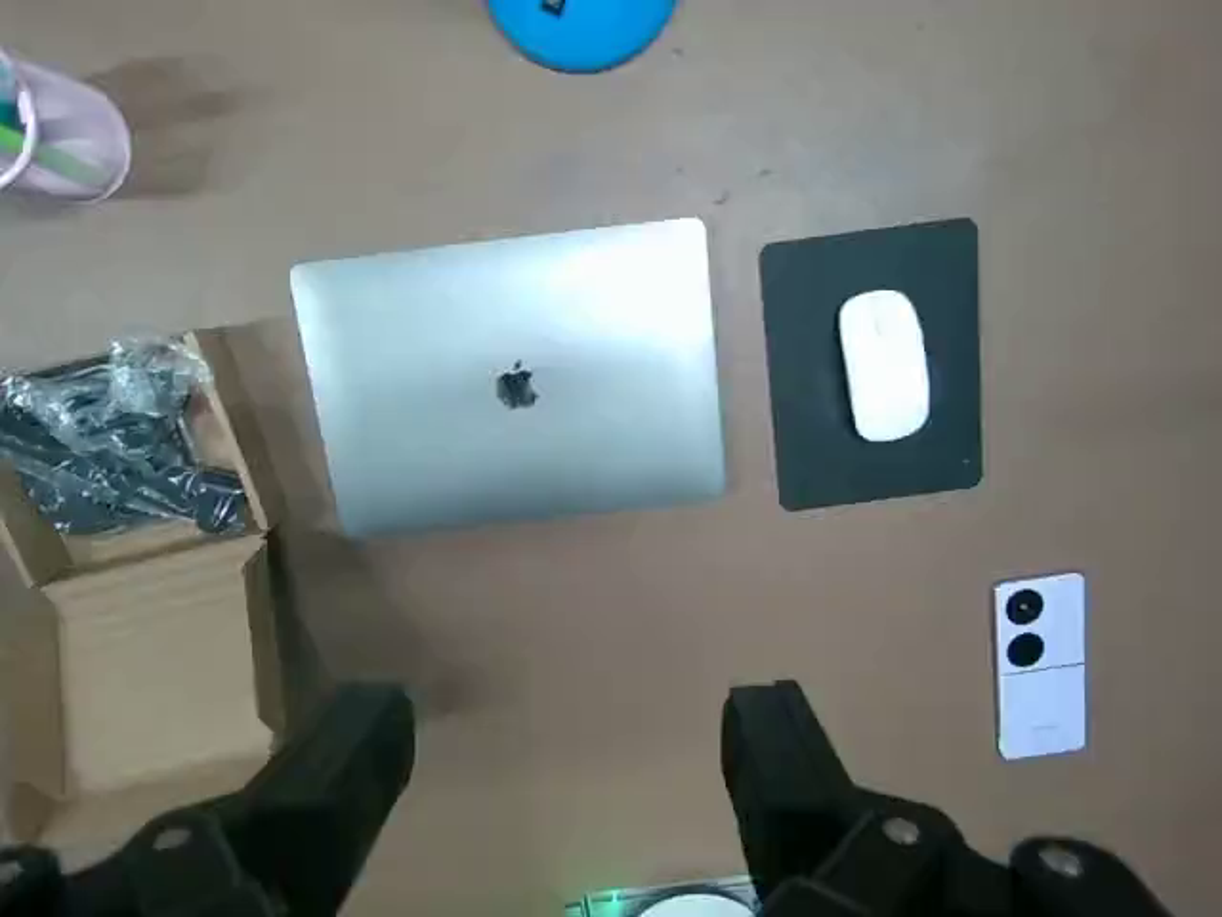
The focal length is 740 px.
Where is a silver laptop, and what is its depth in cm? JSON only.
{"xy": [510, 377], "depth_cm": 55.9}
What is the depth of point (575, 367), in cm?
55.8
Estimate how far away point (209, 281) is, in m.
0.544
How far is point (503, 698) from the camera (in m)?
0.628
